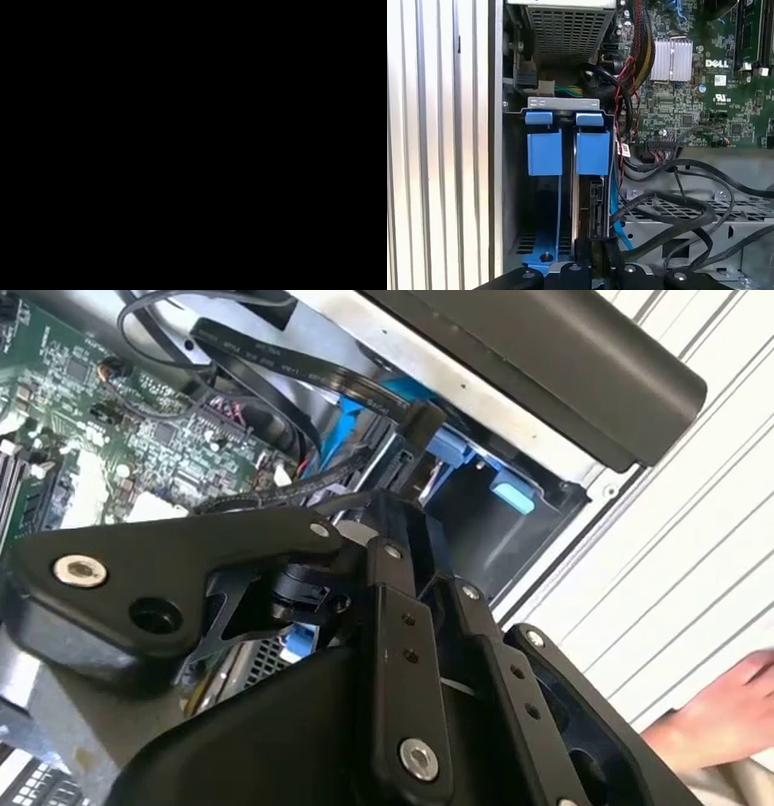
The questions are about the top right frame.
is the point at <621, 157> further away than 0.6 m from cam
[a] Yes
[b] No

b

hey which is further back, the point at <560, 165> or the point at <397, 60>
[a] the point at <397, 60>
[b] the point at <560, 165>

a

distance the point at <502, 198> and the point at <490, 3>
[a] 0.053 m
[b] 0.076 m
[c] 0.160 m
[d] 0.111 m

d

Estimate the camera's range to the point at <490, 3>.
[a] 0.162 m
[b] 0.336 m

a

